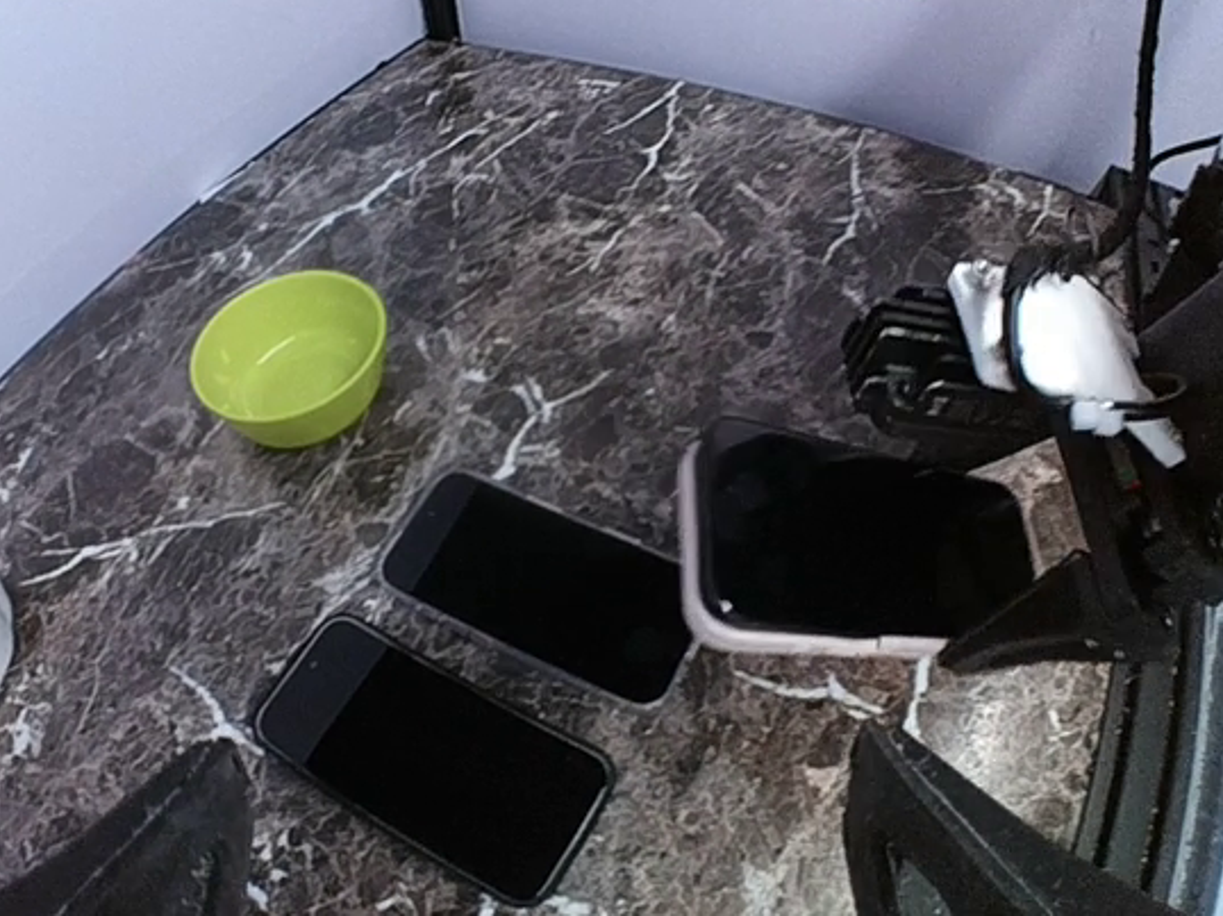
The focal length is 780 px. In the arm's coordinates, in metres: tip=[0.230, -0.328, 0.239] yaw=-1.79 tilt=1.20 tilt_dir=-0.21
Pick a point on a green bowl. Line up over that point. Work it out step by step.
Green bowl: pixel (289, 357)
Where the gripper would land: below the picture
Gap right in the picture: about -0.157 m
Gap up in the picture: about 0.301 m
Picture right, in the arm's axes = (cos(yaw), sin(yaw)) = (cos(-1.79), sin(-1.79)) = (-0.217, -0.976)
Picture up, in the arm's axes = (-sin(yaw), cos(yaw)) = (0.976, -0.217)
Move = gap right * picture right + gap up * picture up = -0.157 * (-0.217, -0.976) + 0.301 * (0.976, -0.217) = (0.328, 0.088) m
New position = tip + move = (0.230, -0.328) + (0.328, 0.088) = (0.558, -0.240) m
Distance to move = sqrt(0.328^2 + 0.088^2) = 0.340 m
Already lined up (within 0.02 m)? 0.340 >= 0.02, so no
